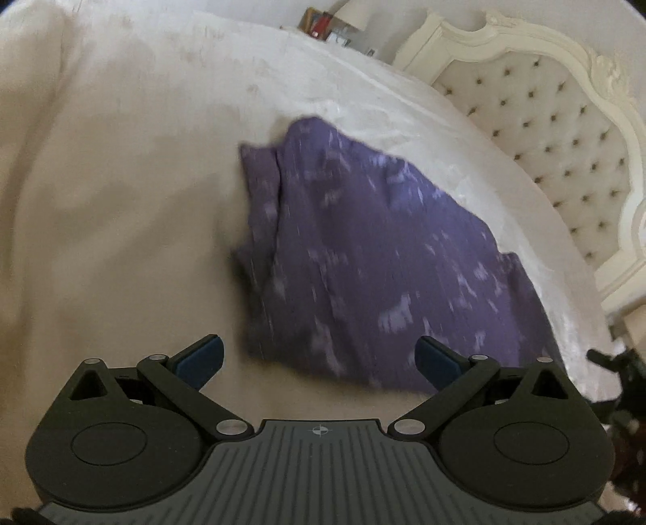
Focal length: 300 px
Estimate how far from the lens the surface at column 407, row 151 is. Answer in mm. 516 mm
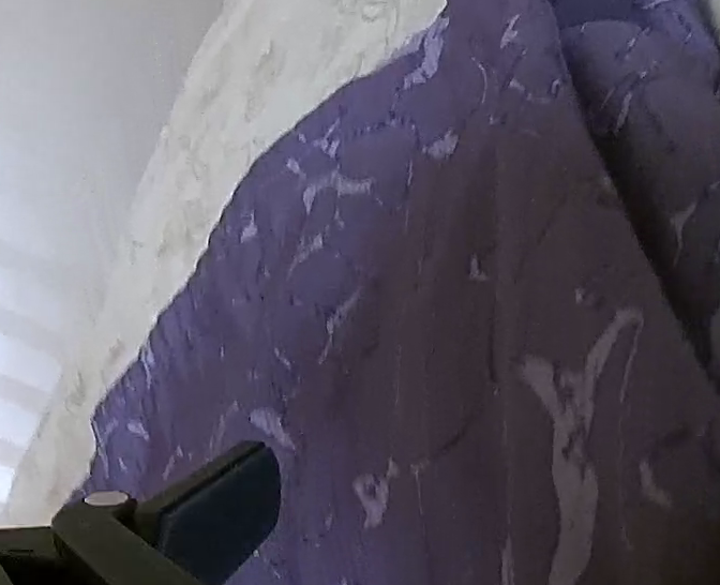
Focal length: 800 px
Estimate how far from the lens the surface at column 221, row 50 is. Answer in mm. 923 mm
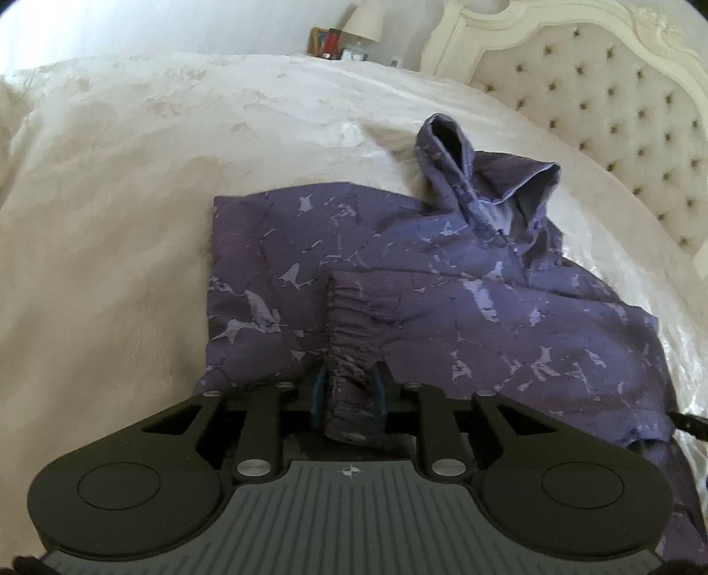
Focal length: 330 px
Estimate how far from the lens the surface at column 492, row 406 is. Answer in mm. 85 mm
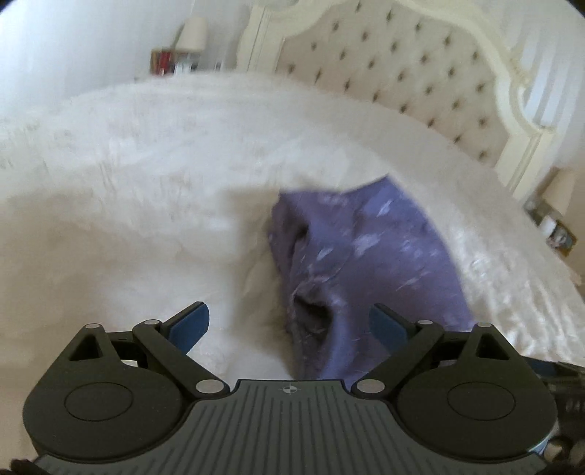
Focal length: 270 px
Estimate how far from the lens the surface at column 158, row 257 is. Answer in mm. 218 mm
